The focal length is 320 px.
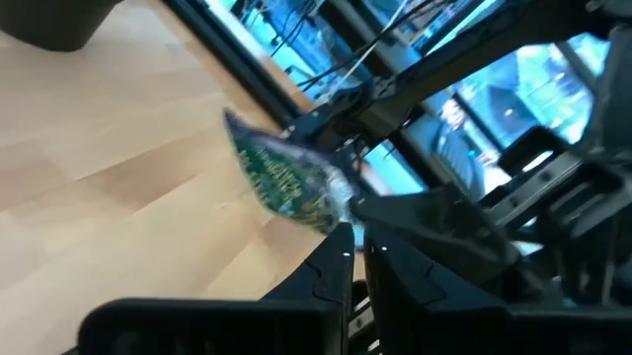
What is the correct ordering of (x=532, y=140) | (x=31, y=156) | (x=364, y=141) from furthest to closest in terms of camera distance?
(x=364, y=141)
(x=31, y=156)
(x=532, y=140)

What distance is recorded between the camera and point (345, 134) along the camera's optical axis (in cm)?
51.0

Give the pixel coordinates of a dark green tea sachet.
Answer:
(284, 180)

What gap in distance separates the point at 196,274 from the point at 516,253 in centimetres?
25.3

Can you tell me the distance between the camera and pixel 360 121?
48.1 centimetres

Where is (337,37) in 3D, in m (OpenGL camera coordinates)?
(0.047, 0.369, -0.823)

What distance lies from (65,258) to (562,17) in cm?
49.0

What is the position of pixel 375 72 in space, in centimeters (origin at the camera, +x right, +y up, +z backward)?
(12.8, 24.5, -72.2)

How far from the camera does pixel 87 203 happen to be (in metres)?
0.260

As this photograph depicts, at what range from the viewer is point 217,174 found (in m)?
0.379

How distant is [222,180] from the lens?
1.244 ft

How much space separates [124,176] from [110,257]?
8.3 centimetres

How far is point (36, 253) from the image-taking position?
218 mm

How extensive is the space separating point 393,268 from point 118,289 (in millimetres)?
247

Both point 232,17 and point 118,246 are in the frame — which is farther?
point 232,17

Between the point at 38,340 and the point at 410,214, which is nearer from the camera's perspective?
the point at 410,214

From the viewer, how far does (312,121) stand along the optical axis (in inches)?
21.48

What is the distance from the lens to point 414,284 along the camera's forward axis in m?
0.064
